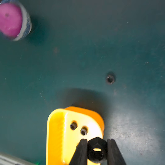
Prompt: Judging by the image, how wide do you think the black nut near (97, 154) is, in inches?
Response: 0.6 inches.

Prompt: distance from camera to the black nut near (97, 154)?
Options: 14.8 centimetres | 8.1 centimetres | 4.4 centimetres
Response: 8.1 centimetres

